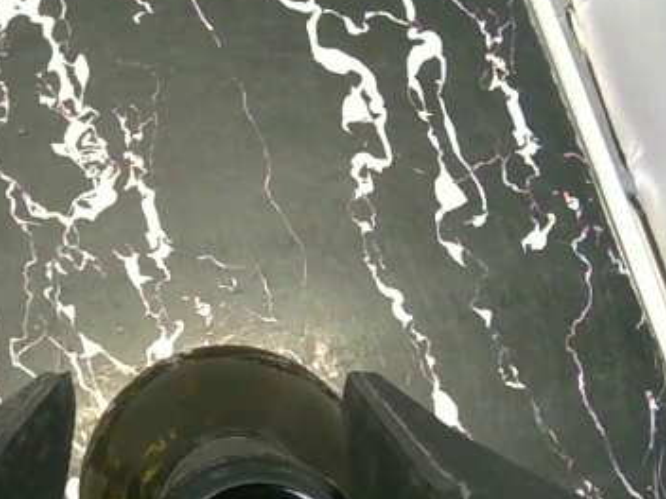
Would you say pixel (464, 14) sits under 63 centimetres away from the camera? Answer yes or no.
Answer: yes
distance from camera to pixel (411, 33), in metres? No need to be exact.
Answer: 0.43 metres
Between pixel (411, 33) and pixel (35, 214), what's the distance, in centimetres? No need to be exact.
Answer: 21 centimetres
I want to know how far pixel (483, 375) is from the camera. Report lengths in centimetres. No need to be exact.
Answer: 40 centimetres
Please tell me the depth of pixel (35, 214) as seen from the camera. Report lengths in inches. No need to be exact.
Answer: 15 inches
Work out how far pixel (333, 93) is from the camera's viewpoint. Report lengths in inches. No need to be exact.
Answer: 17 inches
